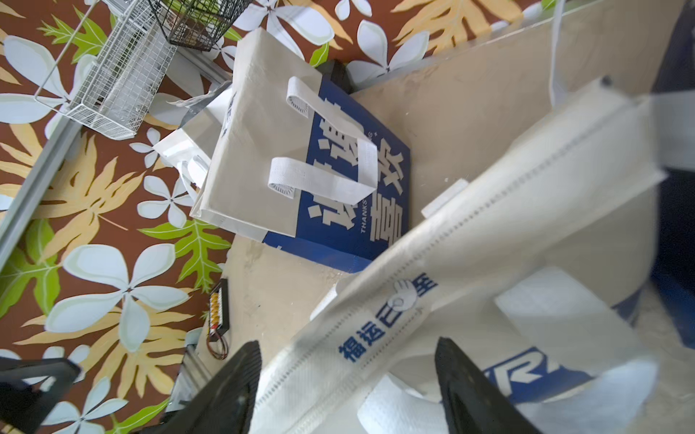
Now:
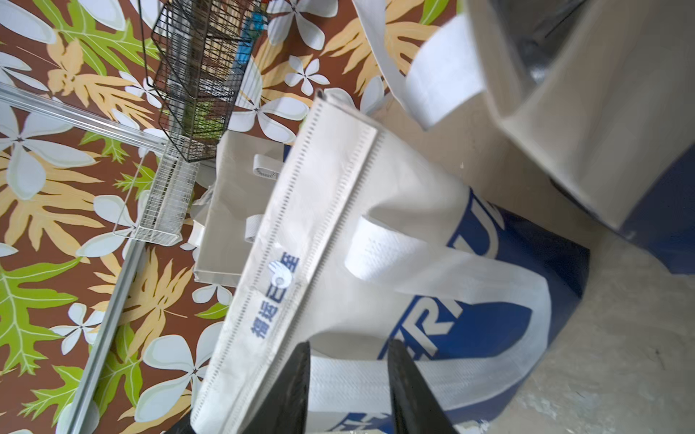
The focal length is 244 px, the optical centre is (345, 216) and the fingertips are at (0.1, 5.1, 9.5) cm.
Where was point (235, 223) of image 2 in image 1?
[257, 160]
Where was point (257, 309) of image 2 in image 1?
[356, 328]
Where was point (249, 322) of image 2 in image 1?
[339, 340]
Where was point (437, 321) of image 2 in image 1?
[529, 372]
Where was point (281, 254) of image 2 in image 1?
[418, 274]
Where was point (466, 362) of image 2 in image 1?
[524, 405]
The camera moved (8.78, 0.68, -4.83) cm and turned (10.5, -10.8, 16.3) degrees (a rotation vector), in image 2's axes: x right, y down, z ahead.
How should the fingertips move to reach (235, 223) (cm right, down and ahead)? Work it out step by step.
Match in image 1: (257, 160)
Lens distortion: small
Corrected for the turn = (257, 160) rotated by (-10.5, 10.8, -16.3) degrees = (302, 226)
Shift in x = 302 - 235 = 67 px
Pixels from centre = 302 - 345 = -43 px
Depth = (focal length · move right - pixels from centre · move ahead) / shift = (244 · 8.78 - (-43) · (-4.83)) / 67 = (2142.32 - 207.69) / 67 = 1934.63 / 67 = 28.9 cm
Right of the camera = (x - centre x) · depth / focal length = (235 - 345) · 28.9 / 244 = -13.0 cm
Down from the camera = (y - centre y) · depth / focal length = (223 - 216) · 28.9 / 244 = 0.8 cm
Offset = (right, down, depth) - fingertips = (-13.0, 0.8, 28.9) - (0.1, 5.1, 9.5) = (-13.1, -4.3, 19.4) cm
Would the fingertips close on that exact spot? no
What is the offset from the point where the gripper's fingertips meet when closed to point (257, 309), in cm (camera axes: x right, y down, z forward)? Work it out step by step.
Match in image 1: (356, 328)
Lens distortion: small
Corrected for the turn = (356, 328) rotated by (-10.5, 10.8, -16.3) degrees = (450, 377)
Shift in x = 450 - 257 = 193 px
Pixels from centre = 450 - 345 = 105 px
Depth = (focal length · move right - pixels from centre · move ahead) / shift = (244 · 8.78 - 105 · (-4.83)) / 193 = (2142.32 - (-507.15)) / 193 = 2649.47 / 193 = 13.7 cm
Right of the camera ≈ -5.0 cm
Down from the camera ≈ 4.9 cm
Offset = (right, down, depth) - fingertips = (-5.0, 4.9, 13.7) - (0.1, 5.1, 9.5) = (-5.1, -0.2, 4.2) cm
Would the fingertips close on that exact spot? no
